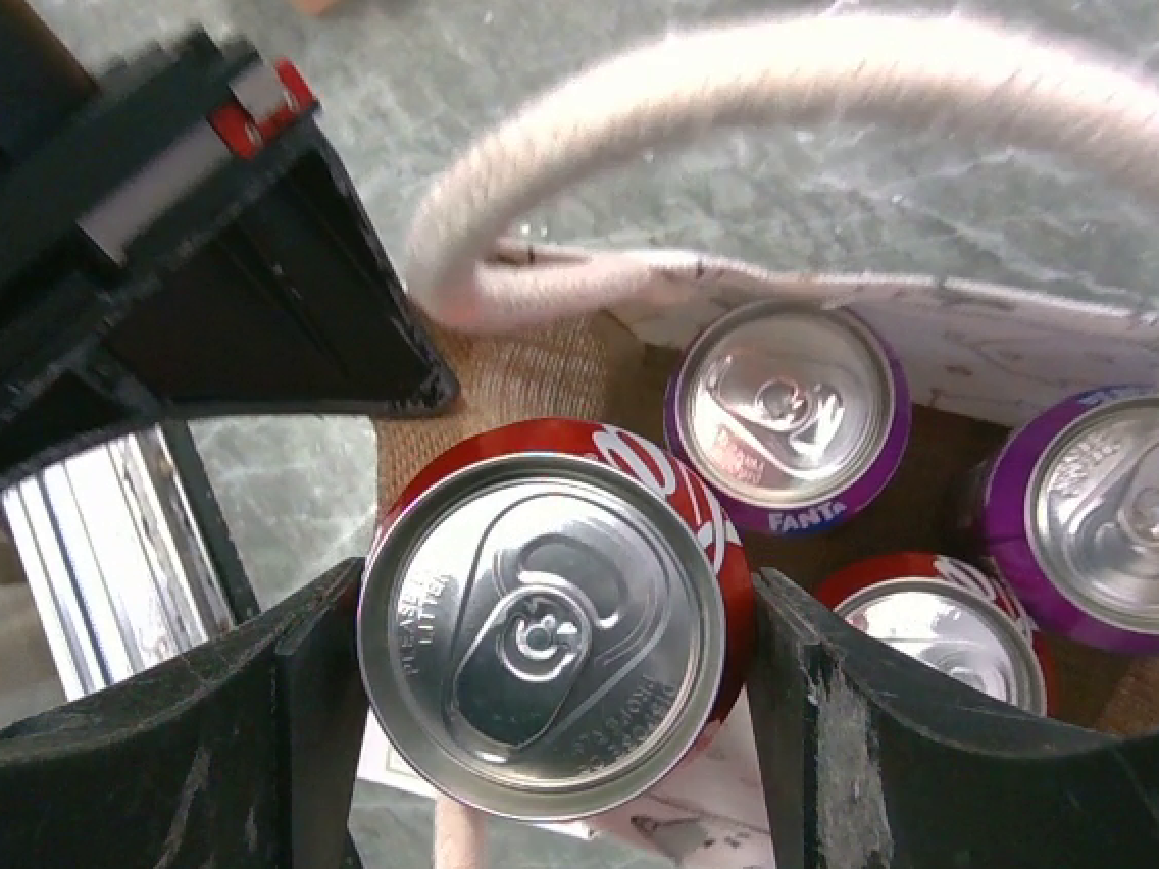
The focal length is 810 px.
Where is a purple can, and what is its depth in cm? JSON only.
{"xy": [1100, 508], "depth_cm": 18.1}
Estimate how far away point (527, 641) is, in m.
0.118
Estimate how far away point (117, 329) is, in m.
0.135
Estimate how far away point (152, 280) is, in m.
0.133
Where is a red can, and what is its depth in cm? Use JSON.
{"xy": [933, 606], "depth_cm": 18.8}
